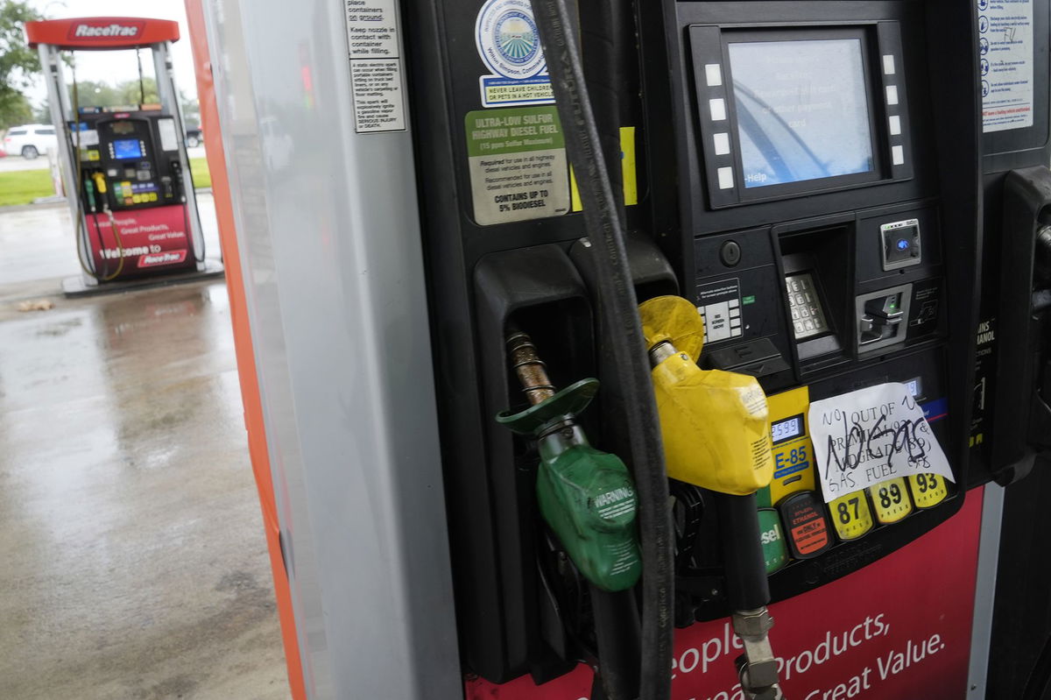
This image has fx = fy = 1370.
**What does the fuel nozzle at (x=576, y=474) measure across? Give it in m. Tell me briefly.**
roughly 0.10 m

**From where this photo was taken, how far away is the pump screen bezel at (x=727, y=122)? Give it in m. Tell me briefly.**
Close to 1.84 m.

**Estimate, in the real 3D scene, the distance from the yellow fuel nozzle at (x=704, y=406) to the pump screen bezel at (x=727, y=122). Give it in m. Tell me briefly.**
That's roughly 0.44 m.

**What's the yellow fuel nozzle at (x=704, y=406)'s width? Give it in m. Tell me briefly.**
roughly 0.12 m

**Give me the width of the pump screen bezel at (x=727, y=122), please. Give it in m. Tell me briefly.**
Maybe 0.29 m.

